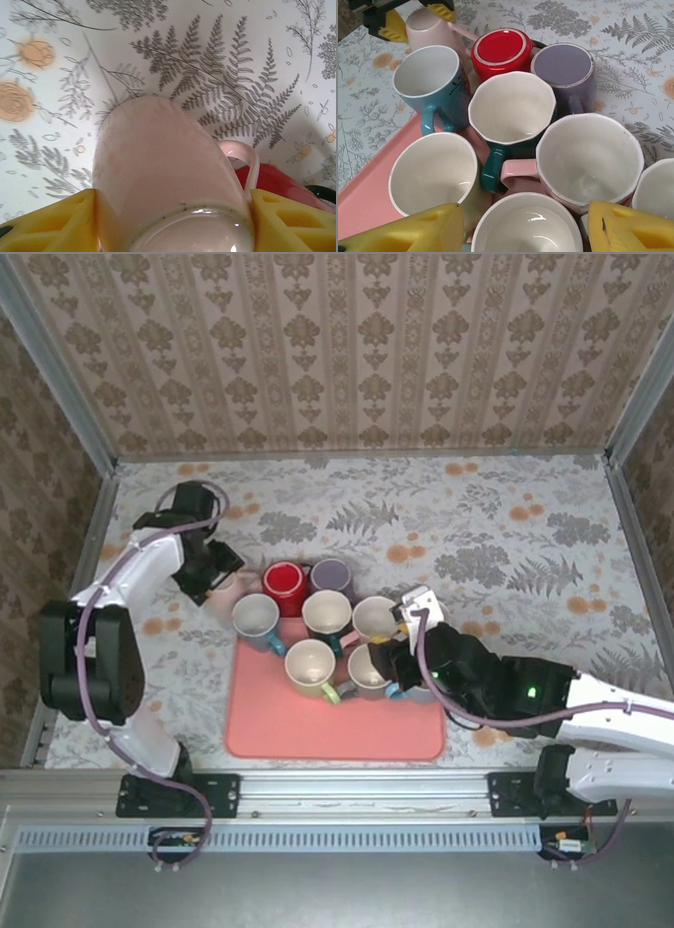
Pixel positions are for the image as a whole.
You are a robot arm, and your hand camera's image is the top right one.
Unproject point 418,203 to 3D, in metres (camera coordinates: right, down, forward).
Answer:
(-0.084, 0.075, 0.270)

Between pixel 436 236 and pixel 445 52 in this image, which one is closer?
pixel 436 236

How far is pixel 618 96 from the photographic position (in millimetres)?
370

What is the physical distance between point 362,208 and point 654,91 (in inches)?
16.48

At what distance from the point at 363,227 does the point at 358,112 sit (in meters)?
0.20

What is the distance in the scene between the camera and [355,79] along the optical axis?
496 mm

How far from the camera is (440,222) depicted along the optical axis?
78 mm

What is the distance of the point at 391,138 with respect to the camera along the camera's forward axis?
0.41 meters

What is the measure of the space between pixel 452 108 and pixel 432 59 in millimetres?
73

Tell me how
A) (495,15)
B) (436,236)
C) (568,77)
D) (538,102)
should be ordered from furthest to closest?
1. (495,15)
2. (568,77)
3. (538,102)
4. (436,236)

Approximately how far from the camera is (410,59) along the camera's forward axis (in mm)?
336

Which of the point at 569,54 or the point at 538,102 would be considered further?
the point at 569,54

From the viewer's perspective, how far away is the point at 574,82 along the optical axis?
291 mm

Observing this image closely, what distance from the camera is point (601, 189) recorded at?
25.9cm

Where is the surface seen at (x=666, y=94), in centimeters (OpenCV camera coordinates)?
(22.4, -4.4, 35.6)

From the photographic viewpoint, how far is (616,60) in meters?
0.40

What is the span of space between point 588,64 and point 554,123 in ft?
0.36

